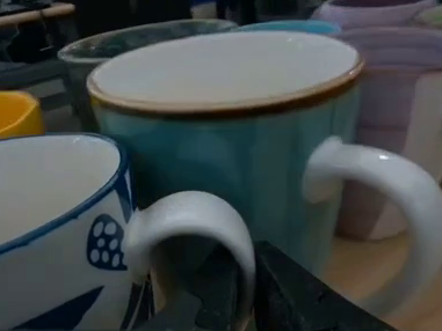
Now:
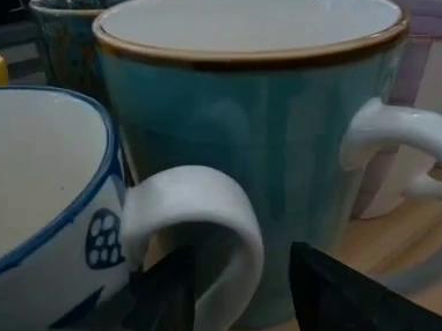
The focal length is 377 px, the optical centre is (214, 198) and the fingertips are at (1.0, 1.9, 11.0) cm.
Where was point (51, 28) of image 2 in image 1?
[77, 72]
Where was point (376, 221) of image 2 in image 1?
[386, 242]
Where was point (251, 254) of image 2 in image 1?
[240, 267]
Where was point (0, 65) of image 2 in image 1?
[34, 109]
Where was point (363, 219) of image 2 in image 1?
[372, 240]
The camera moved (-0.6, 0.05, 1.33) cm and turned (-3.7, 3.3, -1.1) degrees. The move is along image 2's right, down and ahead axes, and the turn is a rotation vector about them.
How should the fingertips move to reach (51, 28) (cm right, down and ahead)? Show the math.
Same point in image 1: (77, 72)
Lens distortion: small, but the point shifts too little to triangulate reliably
Depth ≈ 15.5 cm
Right of the camera = (x − centre x) × depth / focal length = (51 − 214) × 15.5 / 377 = -6.7 cm
Down from the camera = (y − centre y) × depth / focal length = (28 − 198) × 15.5 / 377 = -7.0 cm
From the fingertips = (right, down, depth) − fingertips = (-6.7, -7.0, 15.5) − (1.0, 1.9, 11.0) = (-7.7, -8.9, 4.5) cm
If I closed now, would that point be between the fingertips? no
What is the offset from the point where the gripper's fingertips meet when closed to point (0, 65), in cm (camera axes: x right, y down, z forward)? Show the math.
Same point in image 1: (34, 109)
Lens distortion: small, but the point shifts too little to triangulate reliably
Depth ≈ 15.2 cm
Right of the camera ≈ -8.7 cm
Down from the camera ≈ -5.5 cm
From the fingertips = (right, down, depth) − fingertips = (-8.7, -5.5, 15.2) − (1.0, 1.9, 11.0) = (-9.7, -7.4, 4.2) cm
If I closed now, would that point be between the fingertips? no
